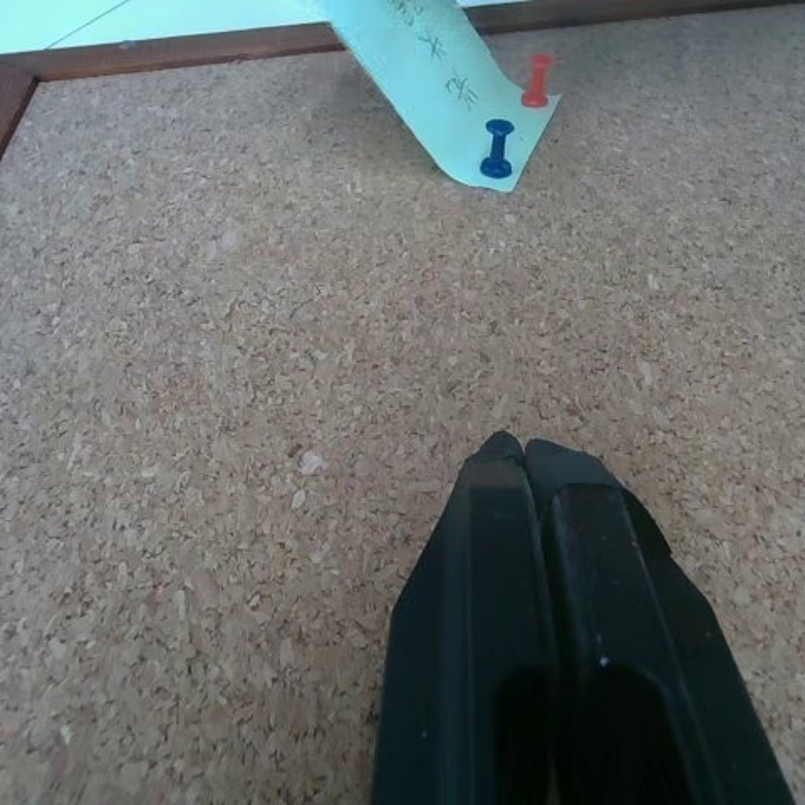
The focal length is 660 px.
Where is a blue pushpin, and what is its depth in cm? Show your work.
Location: (497, 151)
Endpoints: (494, 178), (499, 120)
Size in pixels = sqrt((499 - 494)^2 + (178 - 120)^2) = 58 px
Real size ≈ 1.3 cm
Depth = focal length * real size / size in pixels = 660 * 1.3 / 58 = 14.8 cm
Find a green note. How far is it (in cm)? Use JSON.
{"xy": [435, 66], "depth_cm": 16.4}
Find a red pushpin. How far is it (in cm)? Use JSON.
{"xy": [537, 76], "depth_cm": 17.6}
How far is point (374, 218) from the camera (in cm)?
15.0
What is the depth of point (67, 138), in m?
0.177
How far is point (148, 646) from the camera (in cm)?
9.0
